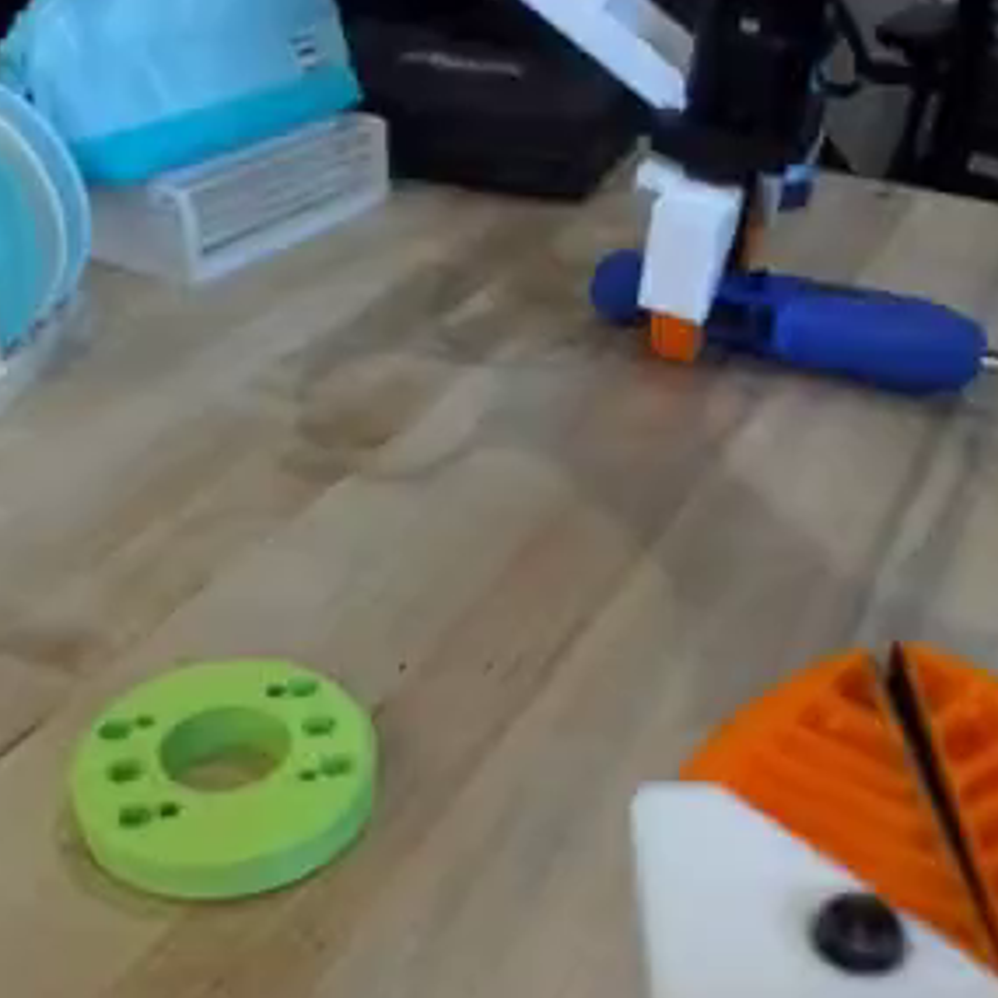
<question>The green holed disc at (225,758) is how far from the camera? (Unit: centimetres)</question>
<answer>40.8 cm</answer>
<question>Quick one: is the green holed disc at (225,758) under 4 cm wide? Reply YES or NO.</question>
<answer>NO</answer>
